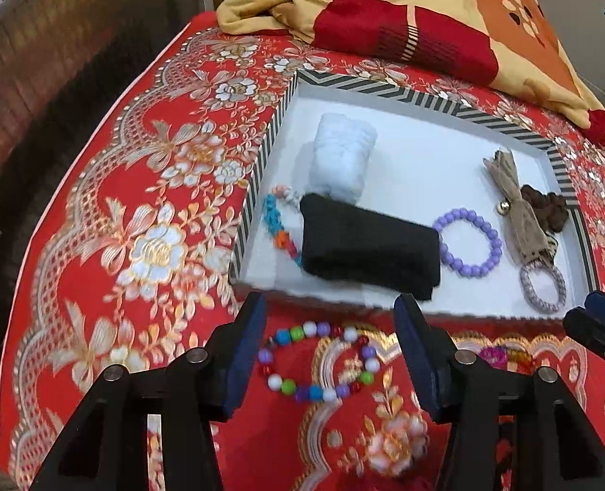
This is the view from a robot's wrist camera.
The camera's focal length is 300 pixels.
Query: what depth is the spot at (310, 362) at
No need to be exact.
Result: The spot at (310, 362) sits about 19 centimetres away.
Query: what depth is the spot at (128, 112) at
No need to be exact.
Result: The spot at (128, 112) sits about 29 centimetres away.
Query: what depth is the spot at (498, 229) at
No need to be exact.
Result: The spot at (498, 229) sits about 23 centimetres away.
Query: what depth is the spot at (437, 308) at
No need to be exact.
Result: The spot at (437, 308) sits about 20 centimetres away.
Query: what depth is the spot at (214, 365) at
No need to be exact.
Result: The spot at (214, 365) sits about 8 centimetres away.
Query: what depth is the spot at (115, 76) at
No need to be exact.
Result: The spot at (115, 76) sits about 38 centimetres away.
